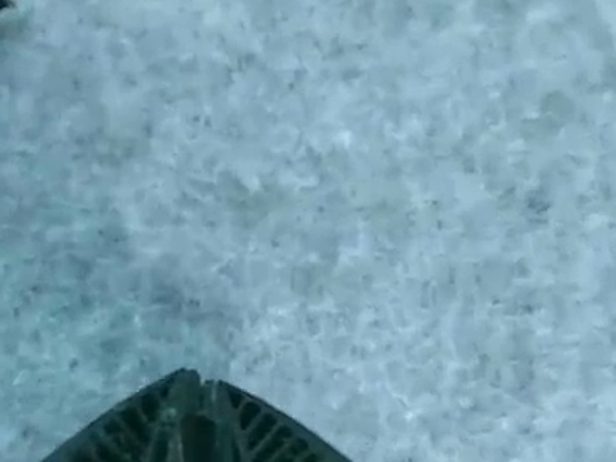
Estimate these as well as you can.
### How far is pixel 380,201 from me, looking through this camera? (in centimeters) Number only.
13.3

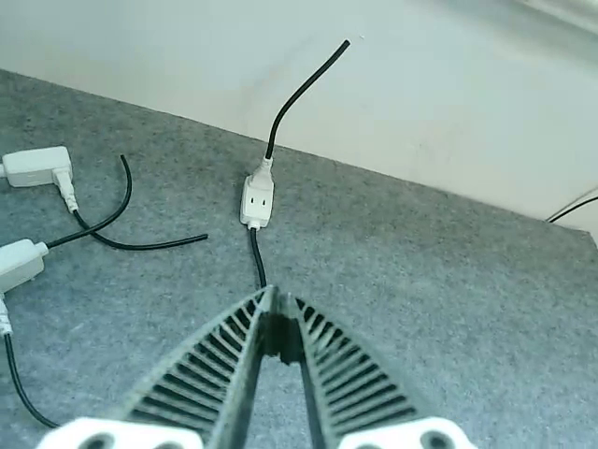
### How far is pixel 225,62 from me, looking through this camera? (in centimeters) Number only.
43.7

